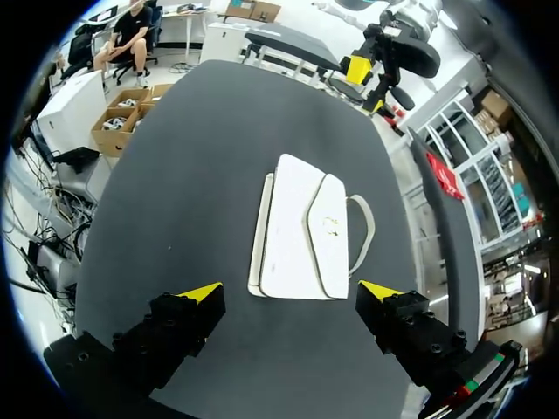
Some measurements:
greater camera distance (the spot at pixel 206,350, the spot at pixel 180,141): The spot at pixel 180,141.
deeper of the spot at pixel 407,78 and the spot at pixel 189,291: The spot at pixel 407,78.
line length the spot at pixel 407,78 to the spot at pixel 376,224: 141 in.
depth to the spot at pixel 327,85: 49 in.
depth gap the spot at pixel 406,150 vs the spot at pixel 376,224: 92 in.
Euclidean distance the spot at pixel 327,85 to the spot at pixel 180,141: 58 in.
